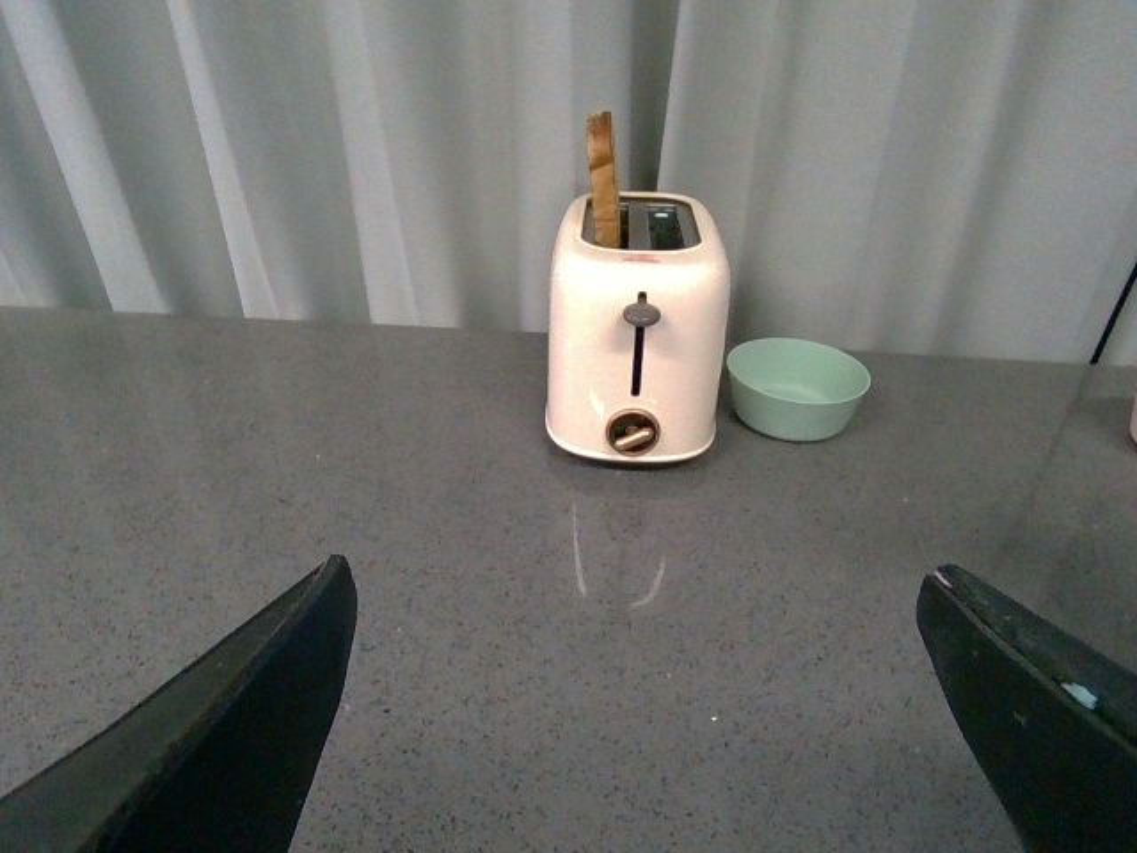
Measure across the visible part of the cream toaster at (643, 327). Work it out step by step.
Actual size ≈ 12.4 cm
Edge pixels: (549, 324), (725, 331)
Size in the image = √((725 - 549)² + (331 - 324)²) = 176 px
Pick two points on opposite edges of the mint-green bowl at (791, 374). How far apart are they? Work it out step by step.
Actual size ≈ 11.2 cm
Edge pixels: (732, 390), (867, 390)
Size in the image = 867 - 732 = 135 px
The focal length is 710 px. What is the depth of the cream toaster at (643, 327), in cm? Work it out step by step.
Distance from the camera = focal length · actual size / size in the image = 710 · 12.4 / 176 = 50.0 cm
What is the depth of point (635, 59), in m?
0.628
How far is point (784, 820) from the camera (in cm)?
31.8
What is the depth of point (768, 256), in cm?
72.4
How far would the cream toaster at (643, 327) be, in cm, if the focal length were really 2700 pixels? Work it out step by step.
Distance from the camera = focal length · actual size / size in the image = 2700 · 12.4 / 176 = 190.2 cm
